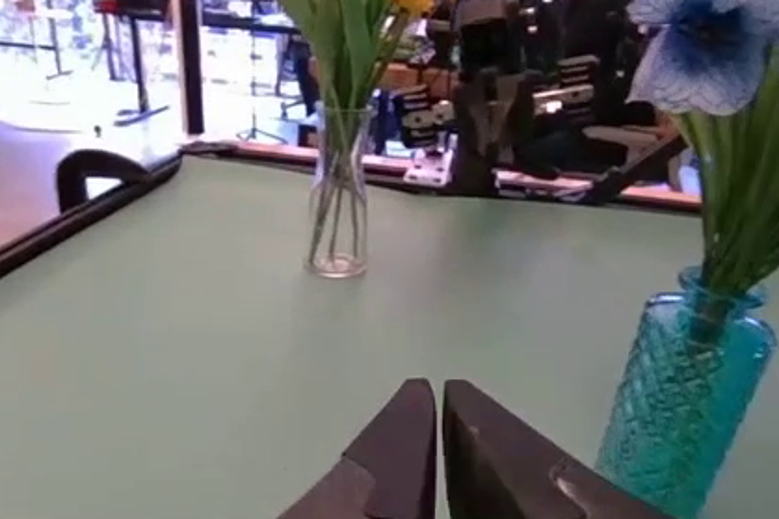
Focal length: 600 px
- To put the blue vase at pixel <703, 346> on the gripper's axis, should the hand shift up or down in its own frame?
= down
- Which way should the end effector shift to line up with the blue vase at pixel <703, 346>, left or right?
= right
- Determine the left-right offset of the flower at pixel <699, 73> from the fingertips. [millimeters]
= right by 88
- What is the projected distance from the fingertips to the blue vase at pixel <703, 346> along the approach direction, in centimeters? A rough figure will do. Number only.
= 13
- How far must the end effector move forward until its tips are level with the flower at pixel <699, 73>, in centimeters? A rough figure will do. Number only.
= 10
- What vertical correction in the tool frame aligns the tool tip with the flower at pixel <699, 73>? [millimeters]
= up by 60
